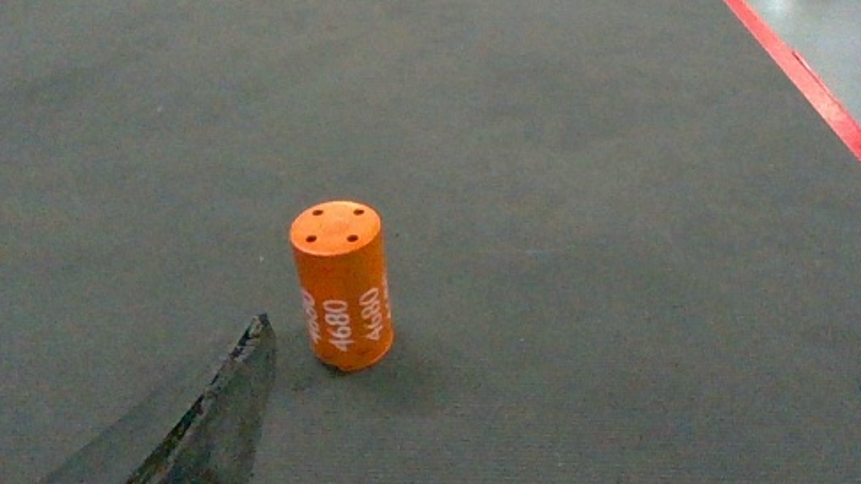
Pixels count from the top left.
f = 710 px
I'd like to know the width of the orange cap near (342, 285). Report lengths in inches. 1.6 inches.
